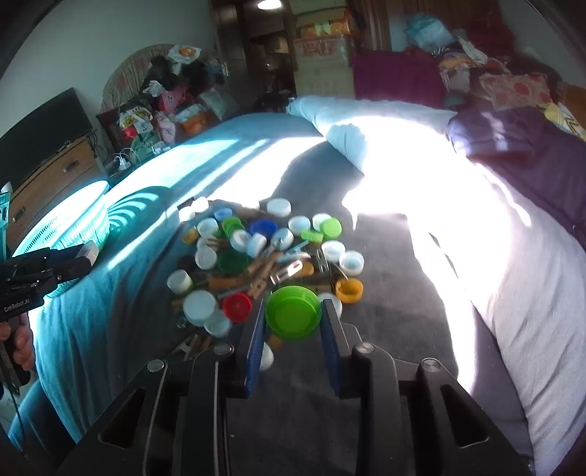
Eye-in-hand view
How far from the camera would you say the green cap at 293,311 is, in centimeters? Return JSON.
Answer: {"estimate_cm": 11.4}
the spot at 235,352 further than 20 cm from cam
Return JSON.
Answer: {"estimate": false}
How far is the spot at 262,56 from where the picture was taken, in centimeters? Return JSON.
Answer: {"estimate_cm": 235.9}
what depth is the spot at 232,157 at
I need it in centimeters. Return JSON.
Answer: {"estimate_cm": 61.8}
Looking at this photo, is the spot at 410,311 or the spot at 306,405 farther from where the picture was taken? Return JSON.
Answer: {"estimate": "spot at 410,311"}
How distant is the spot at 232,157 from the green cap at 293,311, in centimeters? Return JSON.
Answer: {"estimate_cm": 61.4}
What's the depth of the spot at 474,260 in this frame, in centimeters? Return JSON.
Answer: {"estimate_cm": 19.5}
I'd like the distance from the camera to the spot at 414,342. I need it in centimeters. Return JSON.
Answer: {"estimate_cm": 18.6}
